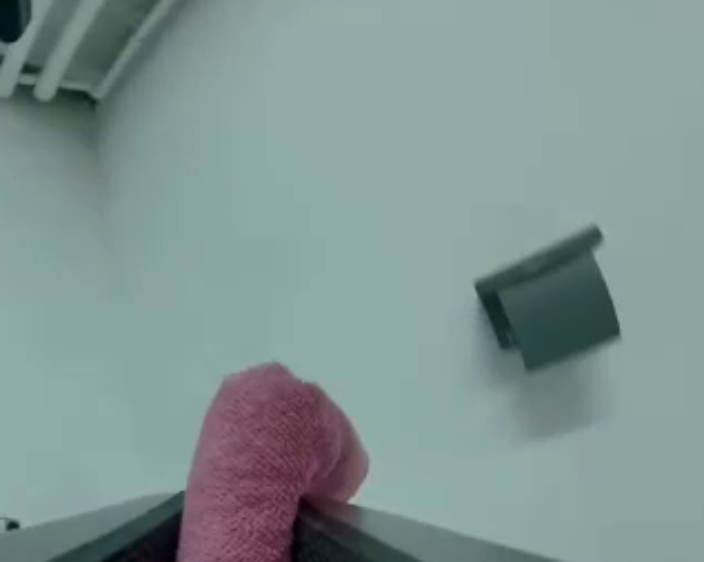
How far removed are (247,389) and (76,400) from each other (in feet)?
3.275

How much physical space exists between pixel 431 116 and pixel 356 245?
0.875 ft

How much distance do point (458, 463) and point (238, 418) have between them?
0.521 metres

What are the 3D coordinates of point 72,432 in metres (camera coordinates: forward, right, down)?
(0.639, -0.744, 0.404)

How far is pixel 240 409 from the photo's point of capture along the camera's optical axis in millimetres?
87

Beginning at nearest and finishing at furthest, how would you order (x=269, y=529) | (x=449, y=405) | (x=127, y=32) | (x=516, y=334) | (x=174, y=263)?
(x=269, y=529), (x=516, y=334), (x=449, y=405), (x=174, y=263), (x=127, y=32)

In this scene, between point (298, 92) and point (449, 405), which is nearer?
point (449, 405)

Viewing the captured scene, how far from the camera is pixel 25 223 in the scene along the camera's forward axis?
77.0 centimetres

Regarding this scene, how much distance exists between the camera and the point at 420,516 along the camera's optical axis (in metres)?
0.499

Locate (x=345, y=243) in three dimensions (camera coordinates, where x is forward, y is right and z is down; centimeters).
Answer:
(63.9, -1.1, -7.0)

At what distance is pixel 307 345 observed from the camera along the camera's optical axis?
0.638 m

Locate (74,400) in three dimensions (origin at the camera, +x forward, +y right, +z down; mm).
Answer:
(689, -769, 327)

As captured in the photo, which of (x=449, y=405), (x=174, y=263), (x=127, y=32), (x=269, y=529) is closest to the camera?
(x=269, y=529)

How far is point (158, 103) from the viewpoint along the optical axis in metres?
0.984

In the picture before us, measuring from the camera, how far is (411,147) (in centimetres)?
61.3

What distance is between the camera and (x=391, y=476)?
20.92 inches

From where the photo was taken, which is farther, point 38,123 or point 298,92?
point 38,123

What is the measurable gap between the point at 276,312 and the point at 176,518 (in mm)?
614

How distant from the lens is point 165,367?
80.0 cm

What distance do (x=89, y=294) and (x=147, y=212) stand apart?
0.349m

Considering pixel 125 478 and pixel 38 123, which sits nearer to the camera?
pixel 125 478

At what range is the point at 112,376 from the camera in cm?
83.5

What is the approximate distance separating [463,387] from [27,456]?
3.278 ft
